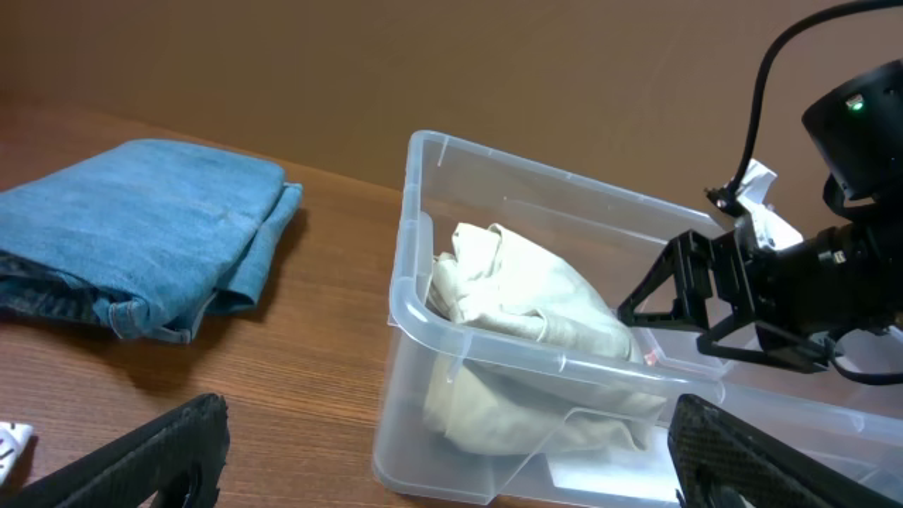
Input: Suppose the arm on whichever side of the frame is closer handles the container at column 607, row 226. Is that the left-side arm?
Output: no
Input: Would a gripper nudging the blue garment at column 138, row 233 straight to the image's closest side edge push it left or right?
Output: left
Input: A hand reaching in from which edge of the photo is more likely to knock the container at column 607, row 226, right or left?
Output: right
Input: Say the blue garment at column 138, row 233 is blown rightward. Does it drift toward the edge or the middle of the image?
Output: the middle
